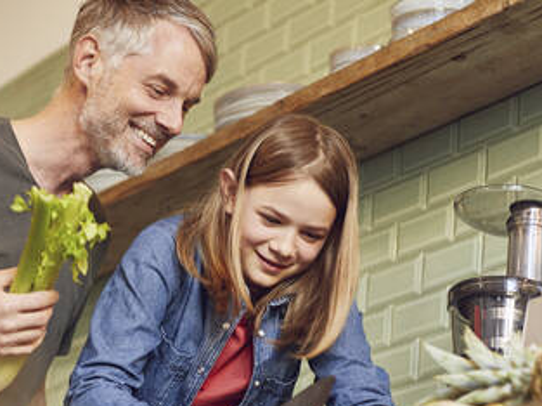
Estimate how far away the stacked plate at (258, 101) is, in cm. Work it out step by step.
Edge pixels: (213, 124), (300, 86)
Real span ~ 21.4 cm
Span in the image = sqrt((300 - 213)**2 + (124 - 86)**2) = 95 px
Focal length ~ 1350 px
Distance = focal length * real span / span in the image = 1350 * 21.4 / 95 = 304.1 cm
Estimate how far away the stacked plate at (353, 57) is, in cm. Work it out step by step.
Edge pixels: (329, 67), (381, 46)
Real span ~ 11.9 cm
Span in the image = sqrt((381 - 329)**2 + (67 - 46)**2) = 56 px
Distance = focal length * real span / span in the image = 1350 * 11.9 / 56 = 286.9 cm
